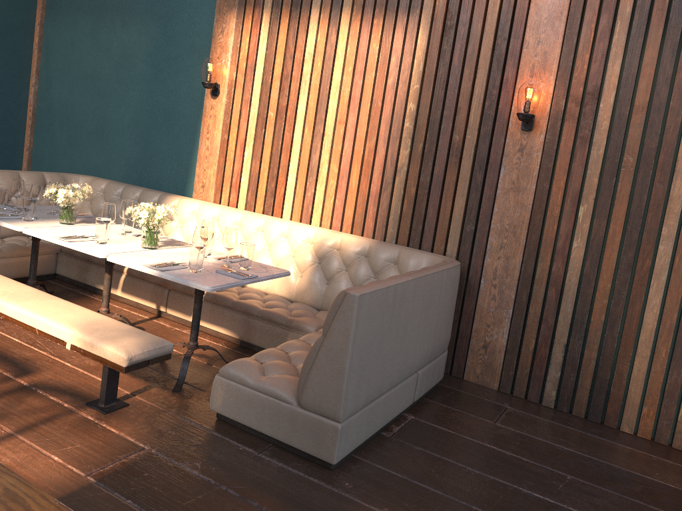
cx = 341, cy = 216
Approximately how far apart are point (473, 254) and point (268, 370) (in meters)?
1.77

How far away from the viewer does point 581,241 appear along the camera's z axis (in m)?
3.79

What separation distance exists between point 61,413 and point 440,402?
85.9 inches

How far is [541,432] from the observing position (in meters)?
3.51

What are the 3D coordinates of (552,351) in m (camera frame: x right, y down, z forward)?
(1.40, 0.90, 3.89)

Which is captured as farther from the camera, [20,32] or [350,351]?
[20,32]

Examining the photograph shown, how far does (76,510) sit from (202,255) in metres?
1.44

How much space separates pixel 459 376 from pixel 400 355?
121 cm

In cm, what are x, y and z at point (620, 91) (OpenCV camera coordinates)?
(173, -77, 366)

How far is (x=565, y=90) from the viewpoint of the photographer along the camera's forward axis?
12.5 ft

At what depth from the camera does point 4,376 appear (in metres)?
3.20

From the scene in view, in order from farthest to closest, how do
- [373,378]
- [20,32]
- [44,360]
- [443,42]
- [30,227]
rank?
[20,32] > [443,42] > [30,227] > [44,360] > [373,378]

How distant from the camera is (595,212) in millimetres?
3803

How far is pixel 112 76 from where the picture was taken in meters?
5.98

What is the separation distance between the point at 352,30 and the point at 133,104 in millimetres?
2520

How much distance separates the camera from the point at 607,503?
2822 millimetres

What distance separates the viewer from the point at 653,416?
3.61 meters

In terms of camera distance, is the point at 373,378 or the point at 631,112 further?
the point at 631,112

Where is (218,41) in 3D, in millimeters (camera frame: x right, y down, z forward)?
(-1084, -1547, 5228)

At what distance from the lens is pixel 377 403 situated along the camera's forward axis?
3.02 meters

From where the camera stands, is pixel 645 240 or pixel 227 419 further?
pixel 645 240

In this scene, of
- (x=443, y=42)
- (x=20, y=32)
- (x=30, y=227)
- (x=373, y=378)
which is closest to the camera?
(x=373, y=378)

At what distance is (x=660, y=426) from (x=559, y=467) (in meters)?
0.93
